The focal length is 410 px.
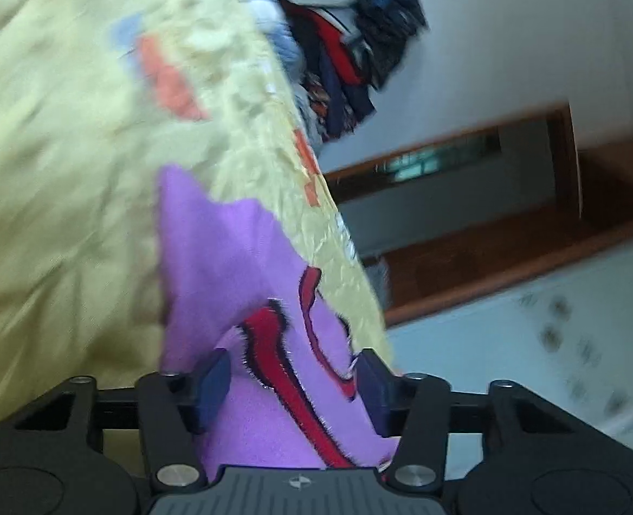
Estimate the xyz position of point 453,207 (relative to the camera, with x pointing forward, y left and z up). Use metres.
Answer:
(3.314, -1.174, 0.432)

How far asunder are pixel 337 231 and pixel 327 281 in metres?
0.20

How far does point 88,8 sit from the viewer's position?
13.4 centimetres

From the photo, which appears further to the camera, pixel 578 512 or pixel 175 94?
pixel 175 94

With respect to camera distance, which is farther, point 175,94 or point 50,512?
point 175,94

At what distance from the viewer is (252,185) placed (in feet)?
1.00

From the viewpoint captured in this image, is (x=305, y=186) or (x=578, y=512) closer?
(x=578, y=512)

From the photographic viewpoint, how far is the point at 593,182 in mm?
2287

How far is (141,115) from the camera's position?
0.554 feet

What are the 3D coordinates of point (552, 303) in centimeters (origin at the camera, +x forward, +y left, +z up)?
(145.2, -97.2, -18.4)

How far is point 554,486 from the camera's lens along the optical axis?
50 millimetres

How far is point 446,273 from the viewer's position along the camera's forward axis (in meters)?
2.57

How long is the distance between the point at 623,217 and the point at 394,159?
156.6 centimetres

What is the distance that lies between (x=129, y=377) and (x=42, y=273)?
4.7 cm

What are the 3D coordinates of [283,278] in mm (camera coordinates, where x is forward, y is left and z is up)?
(301, 25, -15)

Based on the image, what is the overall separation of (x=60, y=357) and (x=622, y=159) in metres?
2.90

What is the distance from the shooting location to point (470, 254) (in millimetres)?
2655

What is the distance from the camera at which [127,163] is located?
15.2 centimetres

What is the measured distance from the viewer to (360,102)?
206.3cm

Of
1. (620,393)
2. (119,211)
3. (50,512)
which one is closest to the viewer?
(50,512)

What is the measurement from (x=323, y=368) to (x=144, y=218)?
8.99 inches

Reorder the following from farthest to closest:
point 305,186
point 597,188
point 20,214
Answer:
point 597,188 > point 305,186 > point 20,214

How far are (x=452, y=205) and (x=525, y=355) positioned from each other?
85.69 inches
